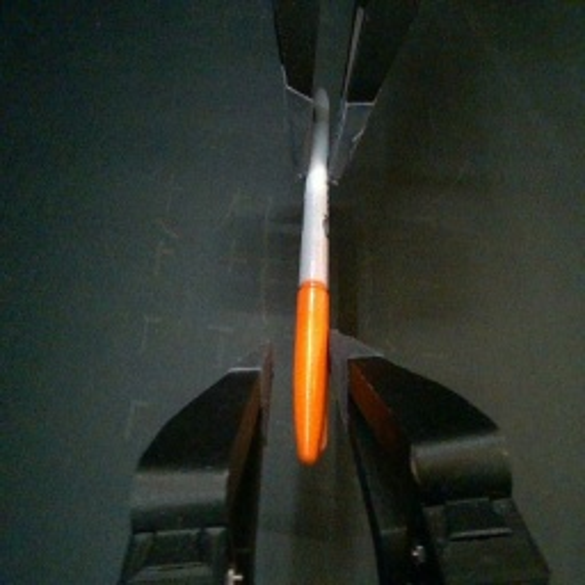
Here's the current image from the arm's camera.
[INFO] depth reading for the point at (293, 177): 277 millimetres
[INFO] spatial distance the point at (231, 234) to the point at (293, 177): 59 millimetres
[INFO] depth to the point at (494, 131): 290 millimetres
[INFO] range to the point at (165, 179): 277 millimetres
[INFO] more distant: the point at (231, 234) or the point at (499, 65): the point at (499, 65)
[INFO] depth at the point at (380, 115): 295 millimetres
